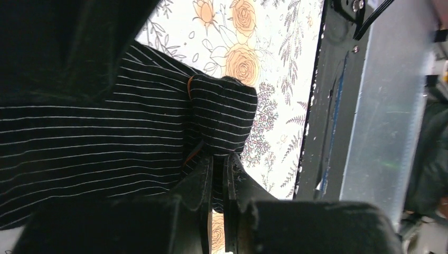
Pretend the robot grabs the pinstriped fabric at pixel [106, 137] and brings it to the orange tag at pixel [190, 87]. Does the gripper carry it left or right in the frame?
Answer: Right.
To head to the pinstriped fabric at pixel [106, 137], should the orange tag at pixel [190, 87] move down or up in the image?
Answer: Down.
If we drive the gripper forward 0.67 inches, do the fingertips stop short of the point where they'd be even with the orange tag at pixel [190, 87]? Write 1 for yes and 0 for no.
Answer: 1
